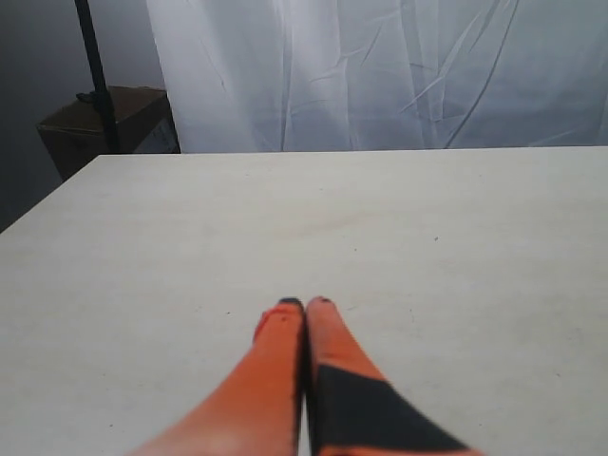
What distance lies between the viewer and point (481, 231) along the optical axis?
1.605 feet

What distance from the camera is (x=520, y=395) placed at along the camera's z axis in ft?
1.041

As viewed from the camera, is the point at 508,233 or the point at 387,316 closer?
the point at 387,316

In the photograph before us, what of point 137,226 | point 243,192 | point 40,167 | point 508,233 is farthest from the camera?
point 40,167

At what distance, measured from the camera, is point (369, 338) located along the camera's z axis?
1.215 ft

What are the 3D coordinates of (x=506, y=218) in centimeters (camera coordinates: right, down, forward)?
(21.9, 1.3, 50.5)

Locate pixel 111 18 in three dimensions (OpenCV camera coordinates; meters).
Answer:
(-0.360, -0.356, 0.892)

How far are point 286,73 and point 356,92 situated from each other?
0.400ft

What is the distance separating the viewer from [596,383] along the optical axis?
32.1cm

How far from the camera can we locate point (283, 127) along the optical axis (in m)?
0.824

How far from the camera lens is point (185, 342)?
0.379m

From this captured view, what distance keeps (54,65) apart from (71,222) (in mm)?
554

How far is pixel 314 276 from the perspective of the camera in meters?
0.441

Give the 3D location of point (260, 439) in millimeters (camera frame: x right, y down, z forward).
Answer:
(-5, 30, 61)

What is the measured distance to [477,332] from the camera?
0.369m

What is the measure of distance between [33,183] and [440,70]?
940 millimetres

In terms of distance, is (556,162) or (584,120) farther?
(584,120)

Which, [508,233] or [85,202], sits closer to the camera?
[508,233]

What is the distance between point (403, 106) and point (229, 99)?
0.296m

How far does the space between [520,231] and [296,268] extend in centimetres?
23.4

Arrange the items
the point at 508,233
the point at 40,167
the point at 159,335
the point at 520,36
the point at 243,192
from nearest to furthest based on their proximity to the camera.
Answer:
1. the point at 159,335
2. the point at 508,233
3. the point at 243,192
4. the point at 520,36
5. the point at 40,167

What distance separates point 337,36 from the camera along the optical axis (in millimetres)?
746

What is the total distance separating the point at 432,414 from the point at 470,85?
58.8 cm
